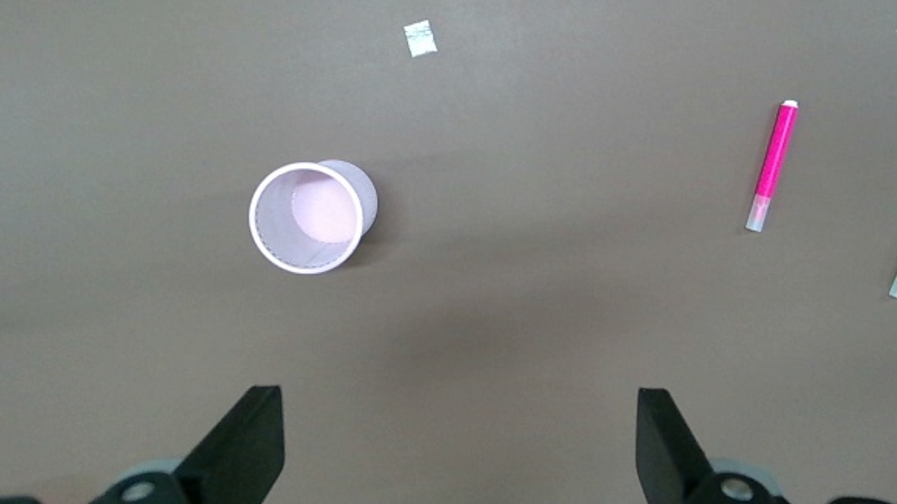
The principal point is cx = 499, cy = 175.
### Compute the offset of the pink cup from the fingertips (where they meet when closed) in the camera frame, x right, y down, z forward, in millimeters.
(-160, -24, 384)

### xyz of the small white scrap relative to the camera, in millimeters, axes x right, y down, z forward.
(-74, -129, 554)

